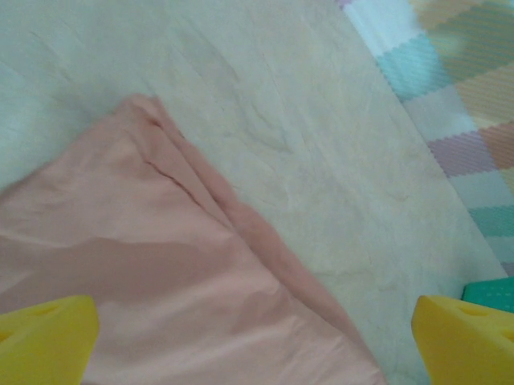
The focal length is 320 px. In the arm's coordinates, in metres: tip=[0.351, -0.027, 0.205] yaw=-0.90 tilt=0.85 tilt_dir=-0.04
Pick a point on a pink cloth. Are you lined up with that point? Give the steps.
Pink cloth: pixel (131, 224)
Where the gripper would land if lowered vertically: (118, 272)
Offset right in the image ~ 0.006 m
Offset up in the image ~ 0.033 m
Image right, in the arm's axes = (cos(yaw), sin(yaw)) = (cos(-0.90), sin(-0.90)) = (0.622, -0.783)
Image up, in the arm's axes = (-sin(yaw), cos(yaw)) = (0.783, 0.622)
Move = offset right * image right + offset up * image up = 0.006 * (0.622, -0.783) + 0.033 * (0.783, 0.622) = (0.030, 0.016) m
New position = tip + move = (0.351, -0.027) + (0.030, 0.016) = (0.381, -0.011) m
Distance to move = sqrt(0.030**2 + 0.016**2) = 0.034 m
Lined up (within 0.02 m)? 0.034 >= 0.02, so no
